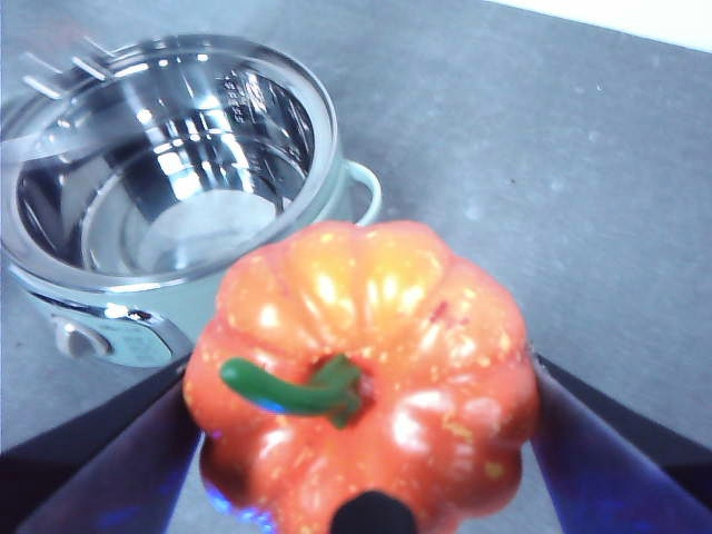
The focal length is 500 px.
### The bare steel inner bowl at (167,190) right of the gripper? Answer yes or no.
no

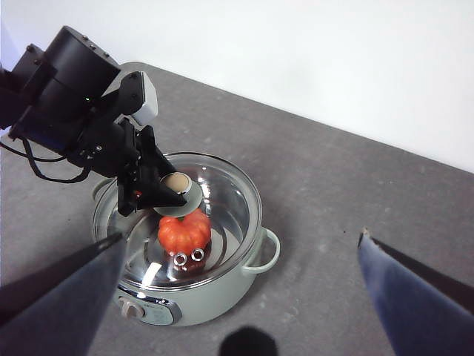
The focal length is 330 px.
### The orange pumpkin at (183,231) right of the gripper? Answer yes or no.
no

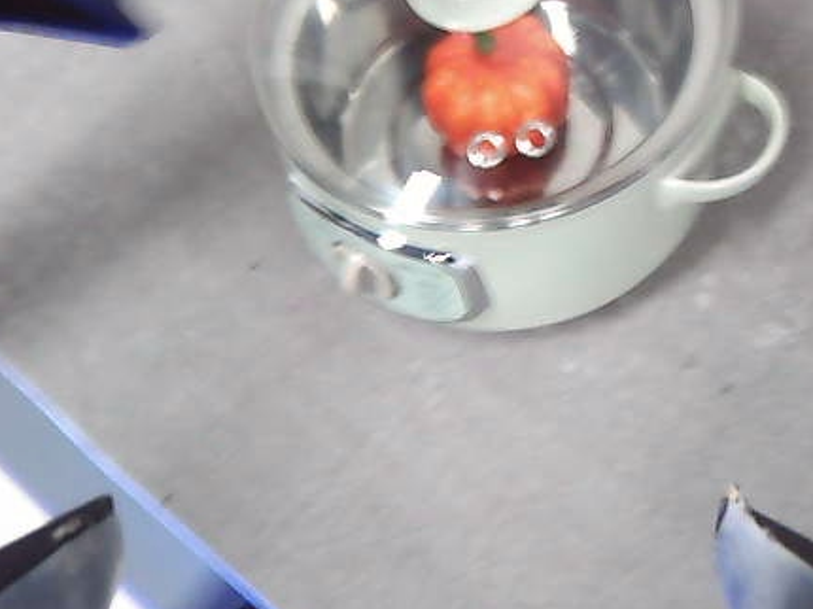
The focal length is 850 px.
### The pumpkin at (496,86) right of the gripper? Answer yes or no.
yes

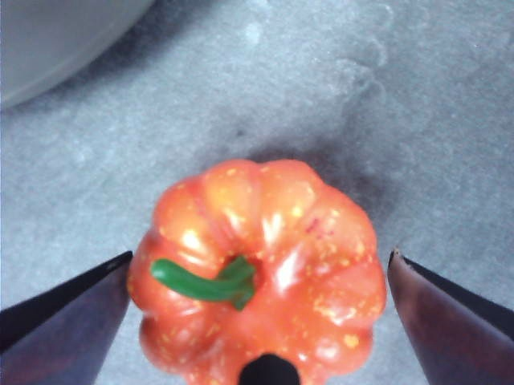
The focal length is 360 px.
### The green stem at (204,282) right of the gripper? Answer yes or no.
no

